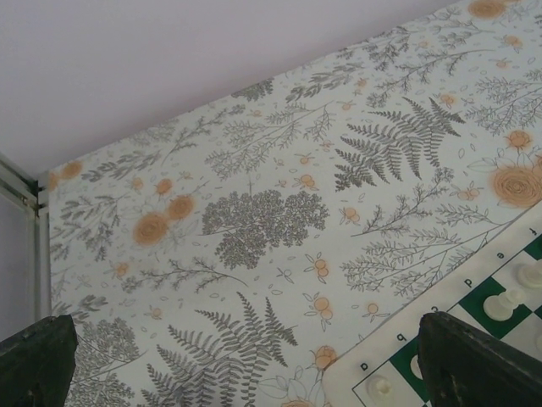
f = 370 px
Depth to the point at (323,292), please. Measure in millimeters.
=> 333
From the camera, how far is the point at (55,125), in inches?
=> 17.2
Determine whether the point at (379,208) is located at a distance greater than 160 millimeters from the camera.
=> yes
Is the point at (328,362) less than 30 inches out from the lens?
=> yes
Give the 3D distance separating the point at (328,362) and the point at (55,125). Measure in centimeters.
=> 41.3
